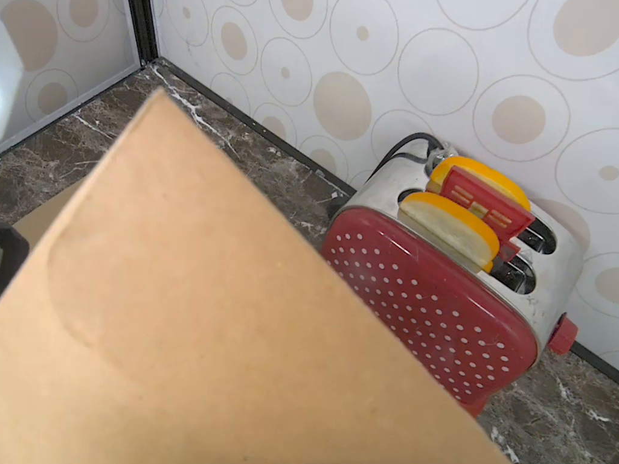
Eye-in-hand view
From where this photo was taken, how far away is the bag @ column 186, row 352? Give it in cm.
8.0 cm
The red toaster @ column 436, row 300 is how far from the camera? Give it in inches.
16.7 in
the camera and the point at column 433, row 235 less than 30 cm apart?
no
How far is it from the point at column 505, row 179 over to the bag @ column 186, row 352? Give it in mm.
412 mm
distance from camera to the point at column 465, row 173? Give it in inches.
16.2 in
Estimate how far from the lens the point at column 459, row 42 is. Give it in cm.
52.4 cm
